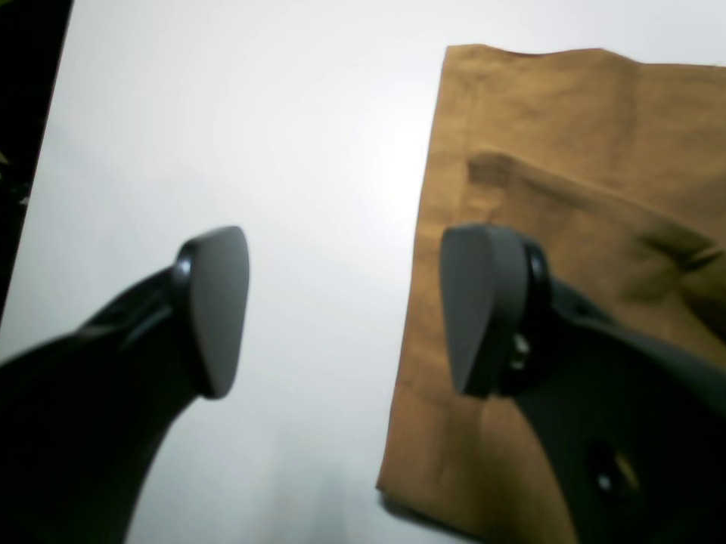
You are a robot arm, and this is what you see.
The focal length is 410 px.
Prompt: Report the depth value at the spot at pixel (566, 268).
Response: 19.1 cm

Prompt: how far away is the T-shirt at (619, 152) from the camera in this shot
Response: 20.0 cm

Prompt: Hey, which is nearer the camera, the spot at pixel (448, 403) or the spot at pixel (361, 208)?
Response: The spot at pixel (448, 403)

Prompt: Has the spot at pixel (419, 215) got more than 30 cm of space between it and the camera?
Response: No

Prompt: Guess how far the spot at pixel (532, 479) is from the lens.
Response: 17.2 cm

Prompt: what depth is the spot at pixel (674, 370) at
Response: 5.5 cm

Prompt: What is the depth value of the spot at pixel (576, 410)?
Response: 7.2 cm

